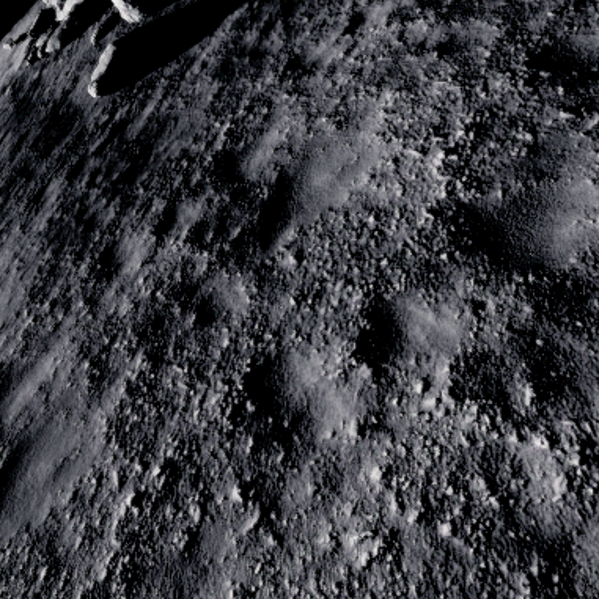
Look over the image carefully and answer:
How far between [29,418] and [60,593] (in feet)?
7.55

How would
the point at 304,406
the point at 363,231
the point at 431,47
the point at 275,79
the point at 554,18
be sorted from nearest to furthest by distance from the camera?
1. the point at 304,406
2. the point at 363,231
3. the point at 554,18
4. the point at 431,47
5. the point at 275,79

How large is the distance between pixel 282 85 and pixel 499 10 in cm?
312

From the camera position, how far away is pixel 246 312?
4.82 m

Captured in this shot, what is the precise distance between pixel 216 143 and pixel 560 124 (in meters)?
4.94

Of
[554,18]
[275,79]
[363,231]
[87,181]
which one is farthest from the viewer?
[87,181]

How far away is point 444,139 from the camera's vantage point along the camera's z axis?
16.3 ft

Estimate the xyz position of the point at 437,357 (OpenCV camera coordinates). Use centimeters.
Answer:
(96, 41, 349)

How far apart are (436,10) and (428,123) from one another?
7.89 feet

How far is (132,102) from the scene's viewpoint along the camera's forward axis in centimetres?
1057

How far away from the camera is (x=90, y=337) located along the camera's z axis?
5.95 metres

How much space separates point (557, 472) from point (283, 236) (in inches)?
137

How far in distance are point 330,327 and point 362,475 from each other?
1328 mm

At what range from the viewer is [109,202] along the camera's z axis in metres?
8.38

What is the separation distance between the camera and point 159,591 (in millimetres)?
3319

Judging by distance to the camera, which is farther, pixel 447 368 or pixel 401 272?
pixel 401 272

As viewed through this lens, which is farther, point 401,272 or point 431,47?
point 431,47

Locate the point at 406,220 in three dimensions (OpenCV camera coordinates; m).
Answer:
(0.95, -0.69, 4.54)

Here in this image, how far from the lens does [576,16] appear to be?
5.22 m

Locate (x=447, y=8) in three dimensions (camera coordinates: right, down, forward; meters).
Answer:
(1.86, -3.66, 6.54)

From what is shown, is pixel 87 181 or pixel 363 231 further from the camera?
pixel 87 181

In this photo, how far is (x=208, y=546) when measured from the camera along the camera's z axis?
3372 millimetres

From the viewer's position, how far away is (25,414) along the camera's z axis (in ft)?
18.2
